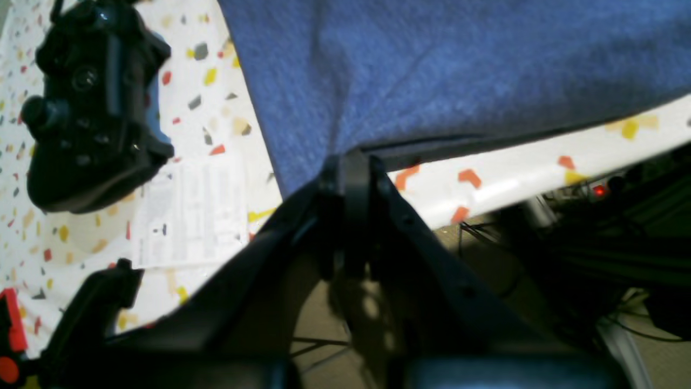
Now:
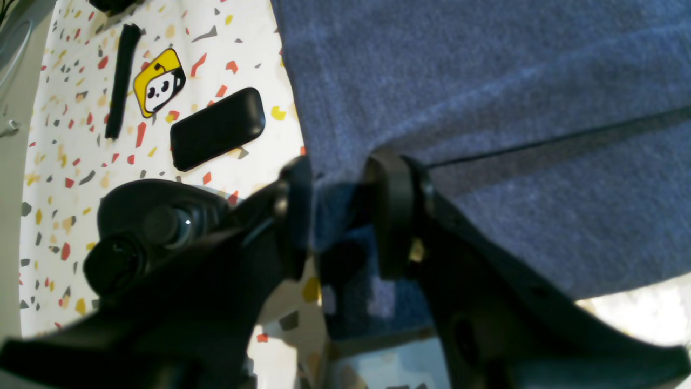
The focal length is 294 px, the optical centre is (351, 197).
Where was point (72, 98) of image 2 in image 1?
out of view
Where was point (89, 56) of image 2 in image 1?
out of view
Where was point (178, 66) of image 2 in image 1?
out of view
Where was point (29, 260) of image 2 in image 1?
out of view
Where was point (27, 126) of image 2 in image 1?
out of view
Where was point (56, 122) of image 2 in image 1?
out of view
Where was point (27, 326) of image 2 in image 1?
out of view
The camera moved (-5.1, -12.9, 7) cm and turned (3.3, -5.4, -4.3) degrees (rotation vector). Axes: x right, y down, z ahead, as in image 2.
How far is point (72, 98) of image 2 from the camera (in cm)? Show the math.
In image 1: out of view, so can't triangulate
Depth by eye ≈ 29.1 cm
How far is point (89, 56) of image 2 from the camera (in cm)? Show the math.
In image 1: out of view, so can't triangulate
Depth by eye ≈ 29.3 cm
